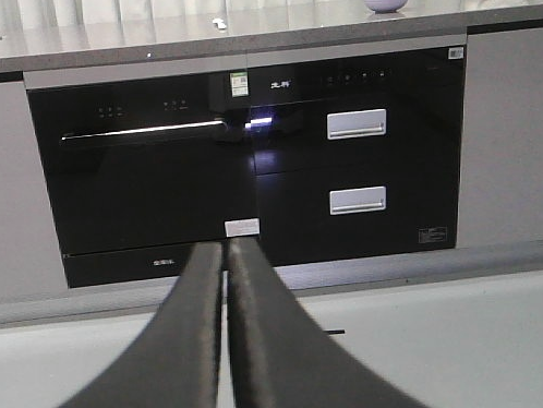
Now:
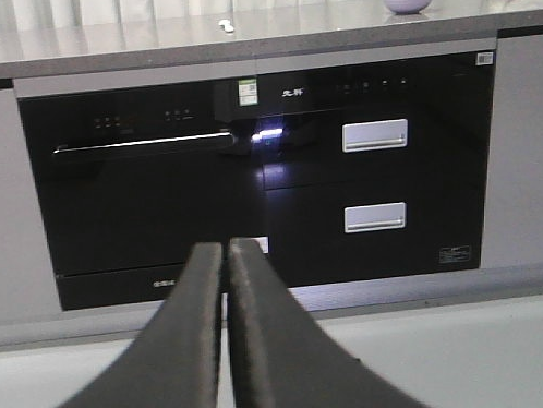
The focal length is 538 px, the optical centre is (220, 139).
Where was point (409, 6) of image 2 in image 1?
[386, 5]
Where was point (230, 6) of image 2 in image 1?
[223, 5]
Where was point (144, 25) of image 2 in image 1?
[143, 24]
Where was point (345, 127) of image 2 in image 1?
[329, 116]
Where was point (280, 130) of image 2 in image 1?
[270, 119]
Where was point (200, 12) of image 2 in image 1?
[195, 11]
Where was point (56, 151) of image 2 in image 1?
[63, 138]
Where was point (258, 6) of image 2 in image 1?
[250, 5]
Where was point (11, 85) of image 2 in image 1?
[21, 78]
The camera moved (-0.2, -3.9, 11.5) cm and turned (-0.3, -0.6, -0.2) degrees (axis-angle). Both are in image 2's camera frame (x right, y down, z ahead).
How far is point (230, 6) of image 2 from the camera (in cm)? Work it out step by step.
In image 1: (223, 5)
Lens distortion: small
Without the rotation = (223, 5) rotated by (0.3, 0.6, 0.2) degrees = (229, 2)
Parallax in y = 2 - 6 = -4 px, too small to triangulate
Depth by eye: about 187.9 cm
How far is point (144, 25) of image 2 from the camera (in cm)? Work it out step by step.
In image 1: (143, 24)
Lens distortion: small
Without the rotation = (143, 24) rotated by (0.3, 0.6, 0.2) degrees = (149, 21)
Parallax in x = 149 - 144 = 5 px, too small to triangulate
Depth by eye: about 170.2 cm
